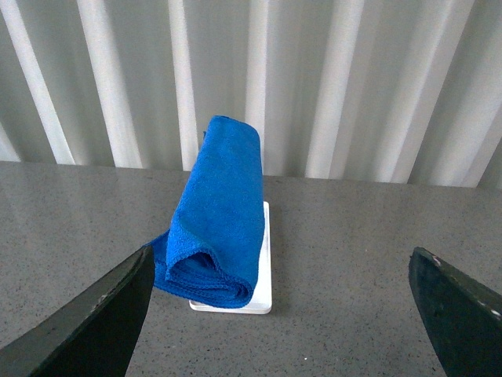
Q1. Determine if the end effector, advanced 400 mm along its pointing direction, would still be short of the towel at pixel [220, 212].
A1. no

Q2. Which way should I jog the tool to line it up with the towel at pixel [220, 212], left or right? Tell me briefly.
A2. Left!

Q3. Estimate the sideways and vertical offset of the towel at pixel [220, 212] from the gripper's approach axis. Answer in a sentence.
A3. Move 41 mm to the left and 115 mm down.

